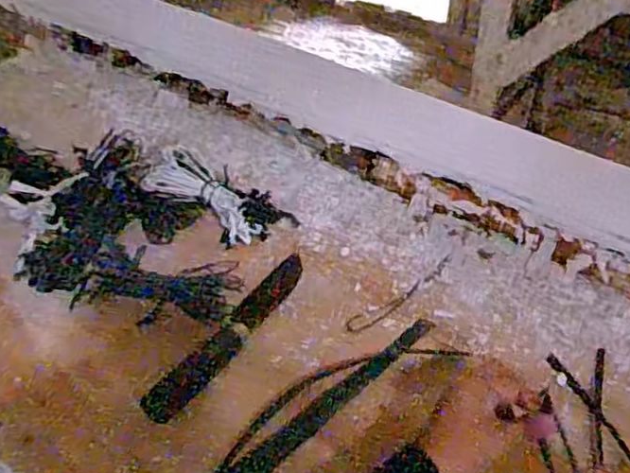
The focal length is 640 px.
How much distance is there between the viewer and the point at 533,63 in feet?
4.928

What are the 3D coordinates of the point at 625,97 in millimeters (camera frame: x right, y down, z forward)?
(704, -313, 1411)

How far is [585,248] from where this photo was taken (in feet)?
1.960

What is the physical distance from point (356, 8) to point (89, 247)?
2.346 meters

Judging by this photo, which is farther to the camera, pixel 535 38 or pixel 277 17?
pixel 277 17

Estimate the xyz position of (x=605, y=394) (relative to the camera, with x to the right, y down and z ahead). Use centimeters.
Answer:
(24.8, 13.5, 51.4)

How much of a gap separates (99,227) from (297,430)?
285 mm

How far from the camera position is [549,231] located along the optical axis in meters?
0.617

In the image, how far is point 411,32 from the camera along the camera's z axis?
2604 millimetres

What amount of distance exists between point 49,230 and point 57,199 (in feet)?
0.106

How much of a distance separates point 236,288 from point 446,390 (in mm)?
214

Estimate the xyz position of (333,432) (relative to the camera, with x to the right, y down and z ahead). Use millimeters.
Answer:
(15, 157, 500)

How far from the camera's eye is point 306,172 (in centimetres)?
74.5

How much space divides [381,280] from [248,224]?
0.142 meters

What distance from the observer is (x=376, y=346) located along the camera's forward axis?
1.854ft

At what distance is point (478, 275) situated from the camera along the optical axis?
2.043 feet

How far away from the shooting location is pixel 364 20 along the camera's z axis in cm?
275.2

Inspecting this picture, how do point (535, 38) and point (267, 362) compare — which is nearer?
point (267, 362)

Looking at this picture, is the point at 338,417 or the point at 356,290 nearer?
the point at 338,417

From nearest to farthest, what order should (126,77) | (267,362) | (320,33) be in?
(267,362) → (126,77) → (320,33)

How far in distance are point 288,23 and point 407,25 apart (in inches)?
19.32

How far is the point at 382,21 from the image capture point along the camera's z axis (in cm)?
267.3

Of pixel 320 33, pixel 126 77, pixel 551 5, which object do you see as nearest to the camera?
pixel 126 77
